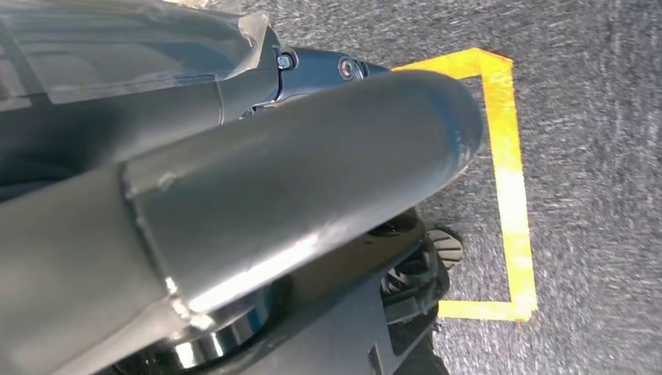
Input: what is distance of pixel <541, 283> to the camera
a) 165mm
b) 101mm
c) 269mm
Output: a
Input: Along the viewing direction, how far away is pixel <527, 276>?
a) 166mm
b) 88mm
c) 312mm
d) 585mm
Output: a
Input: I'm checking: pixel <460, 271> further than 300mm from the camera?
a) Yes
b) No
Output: b
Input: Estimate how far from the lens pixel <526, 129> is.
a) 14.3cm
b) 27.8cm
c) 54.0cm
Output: a
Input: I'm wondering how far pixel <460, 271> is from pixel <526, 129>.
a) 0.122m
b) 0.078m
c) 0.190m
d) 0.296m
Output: b
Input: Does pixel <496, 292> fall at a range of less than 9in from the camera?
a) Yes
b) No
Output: a
